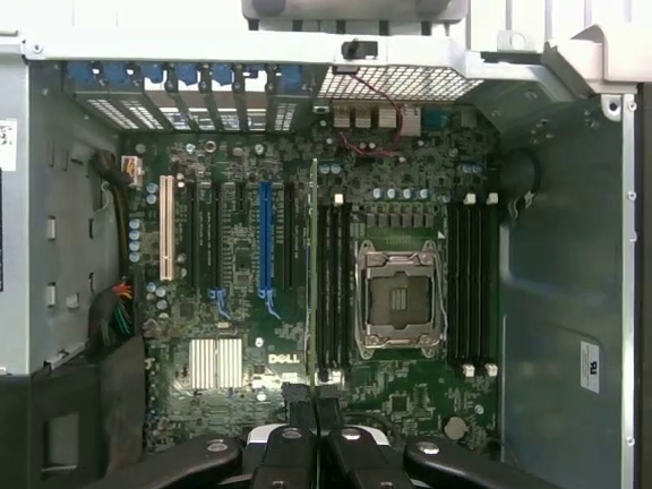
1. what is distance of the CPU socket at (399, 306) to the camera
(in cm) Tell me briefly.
From the lens, the CPU socket at (399, 306) is about 38.7 centimetres away.
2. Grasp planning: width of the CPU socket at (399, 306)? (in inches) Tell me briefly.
The breadth of the CPU socket at (399, 306) is about 2.9 inches.
